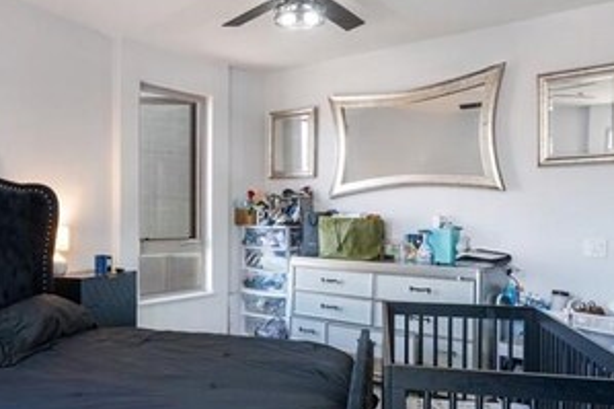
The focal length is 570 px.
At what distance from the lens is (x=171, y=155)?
4.99 metres

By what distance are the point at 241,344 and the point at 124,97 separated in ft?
7.75

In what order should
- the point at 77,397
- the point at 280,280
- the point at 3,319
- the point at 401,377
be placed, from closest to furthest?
the point at 401,377 < the point at 77,397 < the point at 3,319 < the point at 280,280

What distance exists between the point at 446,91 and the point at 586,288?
68.3 inches

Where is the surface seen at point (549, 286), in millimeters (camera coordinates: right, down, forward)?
(1662, 580, 4197)

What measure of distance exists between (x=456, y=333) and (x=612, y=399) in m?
2.12

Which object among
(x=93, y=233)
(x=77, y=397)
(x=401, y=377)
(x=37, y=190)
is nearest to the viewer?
(x=401, y=377)

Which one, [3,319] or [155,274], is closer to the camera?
[3,319]

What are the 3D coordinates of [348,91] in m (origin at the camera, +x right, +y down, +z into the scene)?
(0.33, -0.99, 5.13)

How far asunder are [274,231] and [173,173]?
1.03m

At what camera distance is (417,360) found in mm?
3058

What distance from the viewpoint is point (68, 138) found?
12.8 ft

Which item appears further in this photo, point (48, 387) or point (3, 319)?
point (3, 319)

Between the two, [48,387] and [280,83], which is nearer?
[48,387]

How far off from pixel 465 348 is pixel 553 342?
1.37ft

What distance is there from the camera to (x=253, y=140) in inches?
218

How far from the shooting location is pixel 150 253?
4.79 m

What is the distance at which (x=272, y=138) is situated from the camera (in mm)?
5565

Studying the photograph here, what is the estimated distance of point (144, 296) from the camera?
15.3 feet

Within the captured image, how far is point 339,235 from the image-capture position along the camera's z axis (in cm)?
465

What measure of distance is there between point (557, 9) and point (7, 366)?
3989 mm

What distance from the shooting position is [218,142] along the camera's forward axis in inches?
204

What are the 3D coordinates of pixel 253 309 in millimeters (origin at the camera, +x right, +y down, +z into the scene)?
(-522, 979, 5277)
